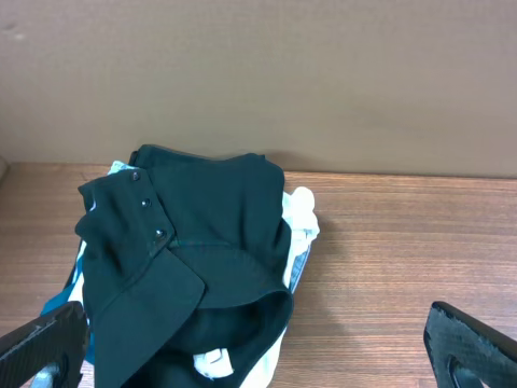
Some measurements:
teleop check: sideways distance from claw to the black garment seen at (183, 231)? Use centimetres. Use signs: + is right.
-6.9
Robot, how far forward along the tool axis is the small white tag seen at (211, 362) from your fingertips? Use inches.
5.2
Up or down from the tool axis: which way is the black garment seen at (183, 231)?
down
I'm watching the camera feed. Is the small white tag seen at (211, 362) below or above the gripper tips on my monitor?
Below.
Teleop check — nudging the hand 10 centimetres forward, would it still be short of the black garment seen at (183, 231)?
Yes.
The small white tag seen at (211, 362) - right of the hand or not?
No.
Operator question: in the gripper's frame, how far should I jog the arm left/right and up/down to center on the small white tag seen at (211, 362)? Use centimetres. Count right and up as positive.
[-3.9, -18.5]
